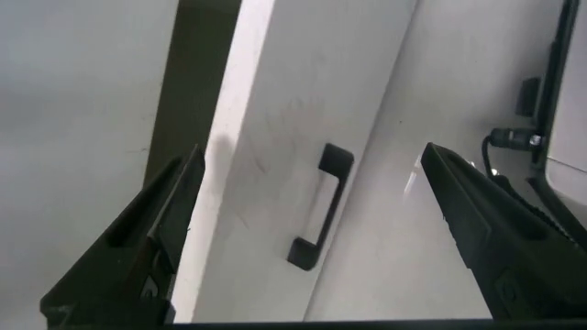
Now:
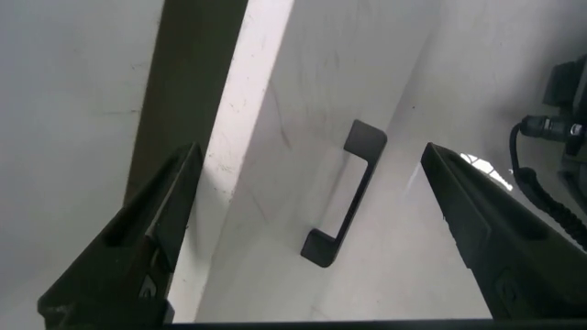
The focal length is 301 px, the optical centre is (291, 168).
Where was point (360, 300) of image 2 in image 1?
[358, 305]
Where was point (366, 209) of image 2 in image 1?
[359, 217]
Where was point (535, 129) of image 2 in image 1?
[501, 140]
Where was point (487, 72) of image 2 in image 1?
[465, 86]
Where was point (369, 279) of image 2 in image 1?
[365, 284]
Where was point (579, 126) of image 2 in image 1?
[537, 137]
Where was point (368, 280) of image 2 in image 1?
[364, 285]
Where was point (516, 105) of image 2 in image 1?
[493, 116]
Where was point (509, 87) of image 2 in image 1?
[485, 99]
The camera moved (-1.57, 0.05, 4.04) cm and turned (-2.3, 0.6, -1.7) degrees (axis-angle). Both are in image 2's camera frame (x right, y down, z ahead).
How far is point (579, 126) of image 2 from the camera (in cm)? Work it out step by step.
Same point in image 1: (537, 137)
Lens distortion: too large to triangulate
Depth by eye ≈ 31.2 cm
